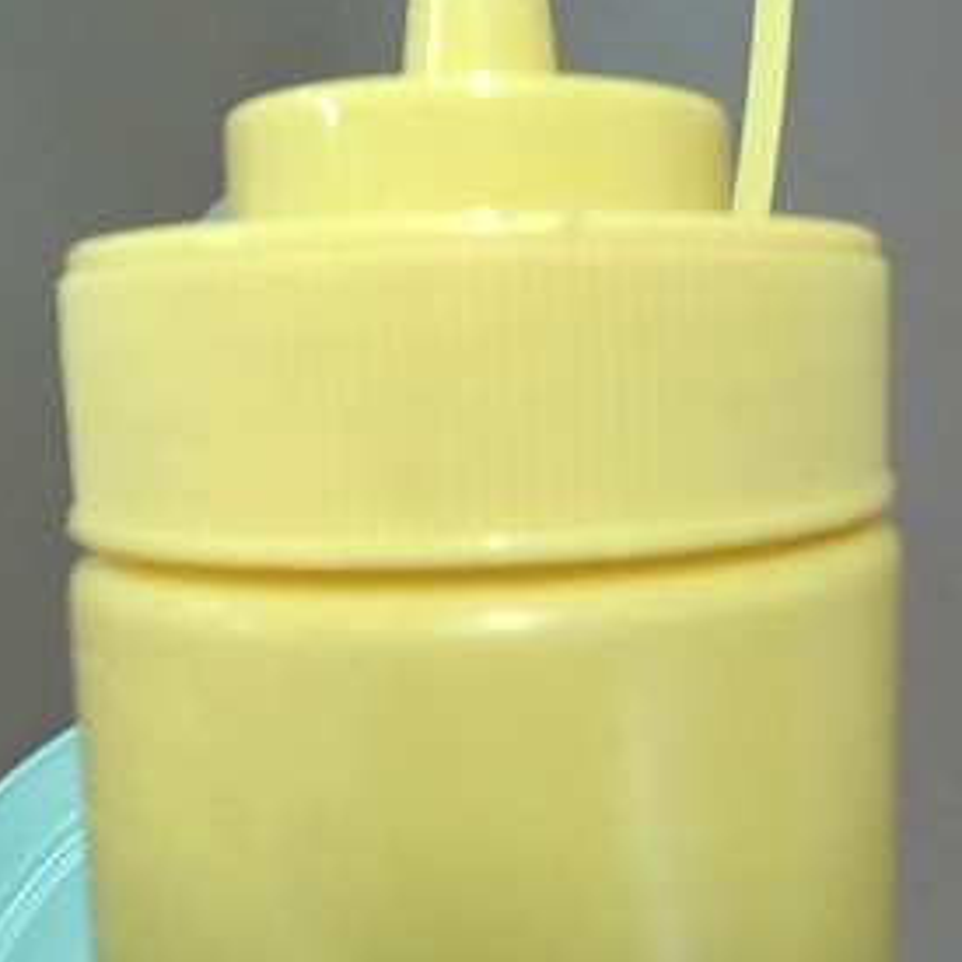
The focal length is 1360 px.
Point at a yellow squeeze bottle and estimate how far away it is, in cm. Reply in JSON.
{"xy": [491, 568], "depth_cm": 8.0}
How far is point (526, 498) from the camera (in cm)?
7.9
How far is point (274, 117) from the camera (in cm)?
9.1
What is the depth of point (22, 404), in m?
0.507
